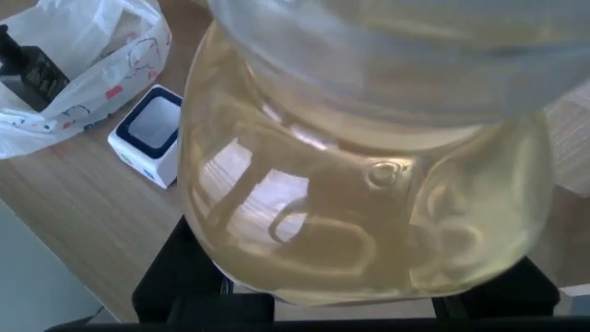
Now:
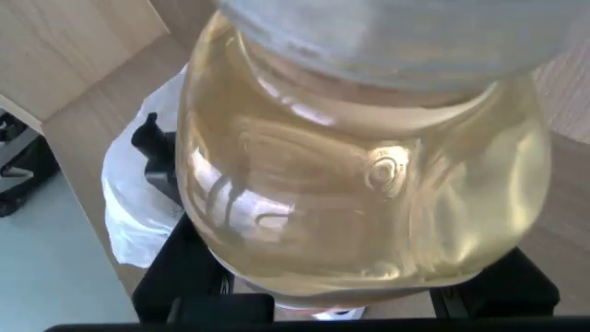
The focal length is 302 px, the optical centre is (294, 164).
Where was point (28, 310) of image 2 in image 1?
out of view
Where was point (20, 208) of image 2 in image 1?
out of view
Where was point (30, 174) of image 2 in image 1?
out of view
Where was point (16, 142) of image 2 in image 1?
out of view
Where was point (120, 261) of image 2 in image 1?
out of view
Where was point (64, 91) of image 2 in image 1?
out of view
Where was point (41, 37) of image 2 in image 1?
out of view
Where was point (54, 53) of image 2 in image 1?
out of view
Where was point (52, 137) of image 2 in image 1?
out of view
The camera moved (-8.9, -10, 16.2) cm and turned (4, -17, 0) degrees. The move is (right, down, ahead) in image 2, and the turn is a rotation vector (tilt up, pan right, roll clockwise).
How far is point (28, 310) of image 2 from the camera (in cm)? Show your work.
In image 1: out of view, so can't triangulate
Depth by eye ≈ 121.5 cm
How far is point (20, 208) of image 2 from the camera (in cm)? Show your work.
In image 1: out of view, so can't triangulate
Depth by eye ≈ 154.7 cm
